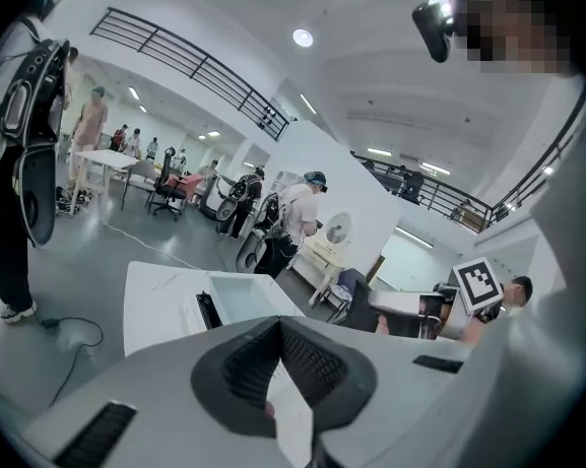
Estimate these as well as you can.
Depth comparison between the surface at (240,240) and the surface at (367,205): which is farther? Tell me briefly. Probably the surface at (240,240).
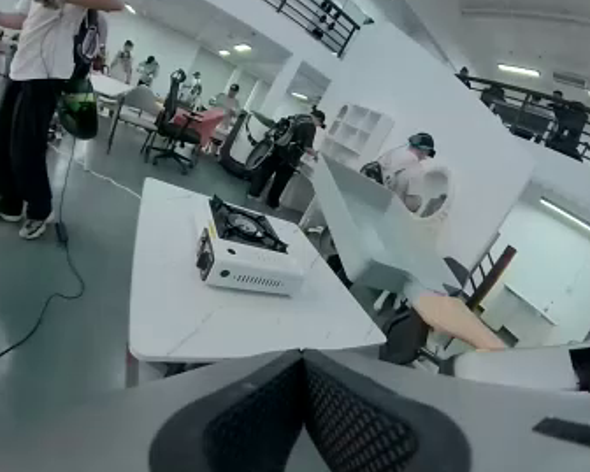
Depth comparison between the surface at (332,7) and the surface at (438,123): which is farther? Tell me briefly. Probably the surface at (332,7).
